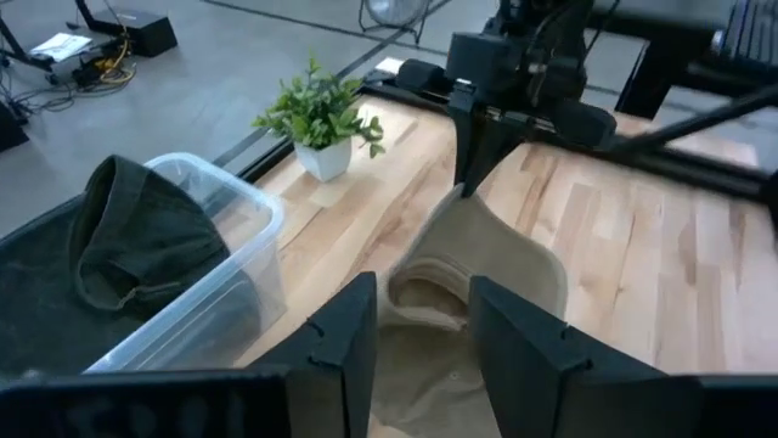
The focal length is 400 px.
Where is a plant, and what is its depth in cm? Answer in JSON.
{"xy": [319, 119], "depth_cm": 55.2}
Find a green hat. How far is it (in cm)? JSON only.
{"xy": [139, 231], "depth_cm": 39.4}
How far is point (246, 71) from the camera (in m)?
2.845
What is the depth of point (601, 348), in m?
0.067
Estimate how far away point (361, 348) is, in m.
0.079
